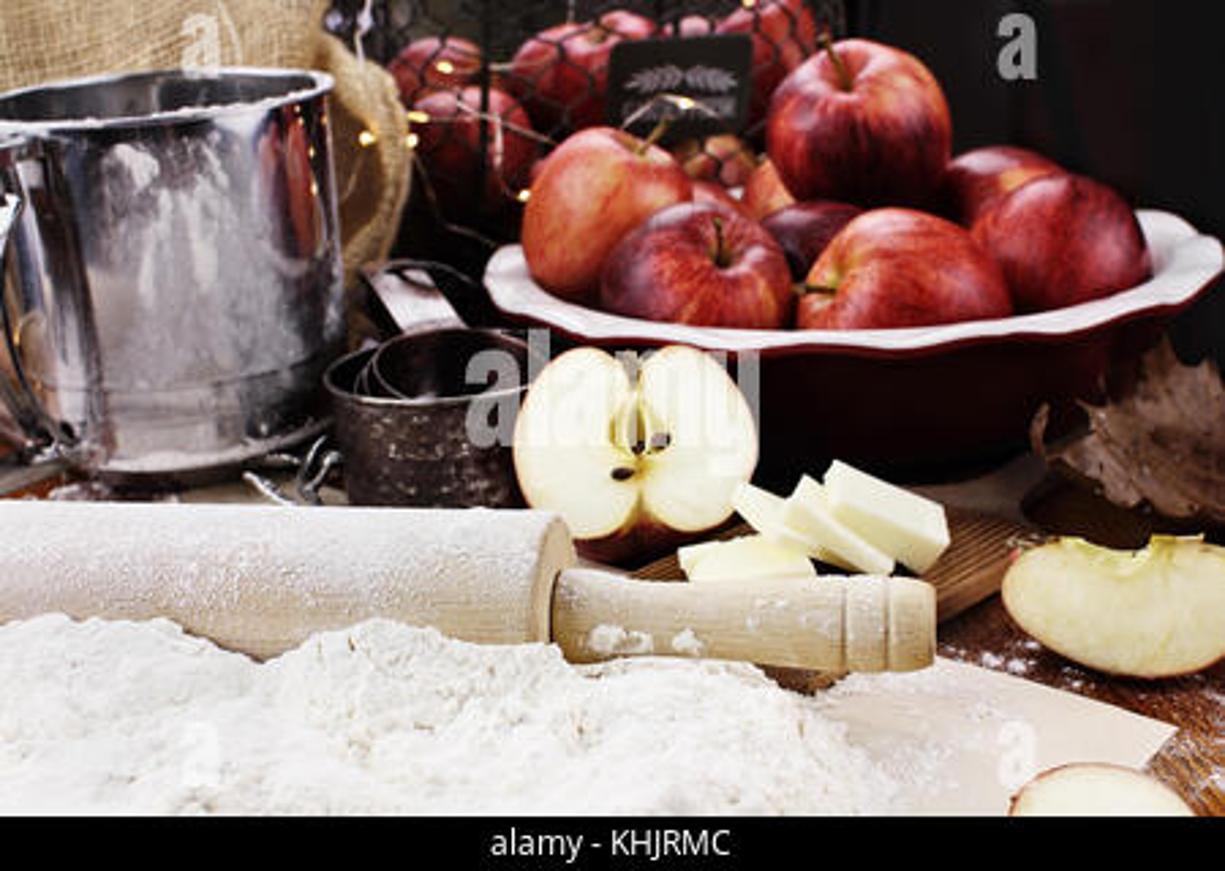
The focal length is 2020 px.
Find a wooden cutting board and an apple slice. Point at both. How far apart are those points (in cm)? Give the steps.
Wooden cutting board: at (948, 575), depth ≈ 66.1 cm
Apple slice: at (635, 447), depth ≈ 70.7 cm
Offset in the image plane ≈ 11.0 cm
Depth offset = 70.7 − 66.1 = 4.6 cm
Straight-line distance = √(offset in the image plane² + depth offset²) = √(11.0² + 4.6²) = 11.9 cm
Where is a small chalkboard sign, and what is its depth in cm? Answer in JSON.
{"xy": [681, 80], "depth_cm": 84.5}
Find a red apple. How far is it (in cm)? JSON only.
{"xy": [902, 276], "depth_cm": 71.5}
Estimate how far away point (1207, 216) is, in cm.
89.0
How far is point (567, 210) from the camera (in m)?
0.778
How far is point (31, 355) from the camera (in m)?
0.741
